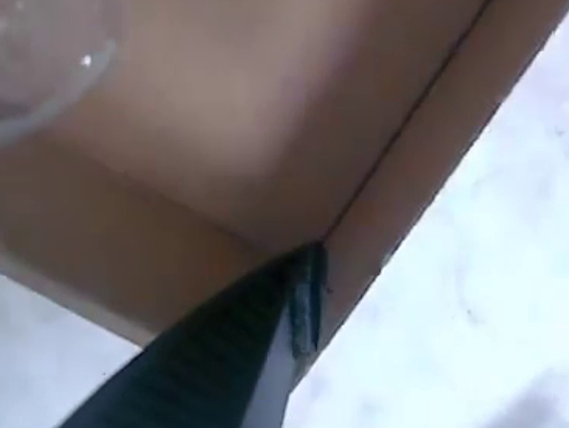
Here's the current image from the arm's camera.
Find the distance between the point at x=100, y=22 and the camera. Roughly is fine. 17 cm
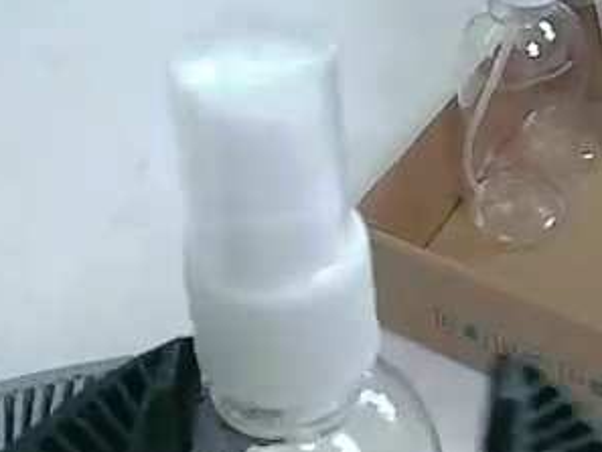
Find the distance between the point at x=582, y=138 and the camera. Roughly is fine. 33 cm
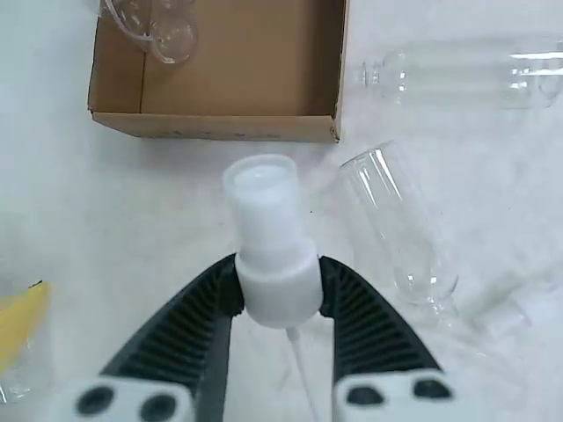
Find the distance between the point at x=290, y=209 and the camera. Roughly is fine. 11 cm
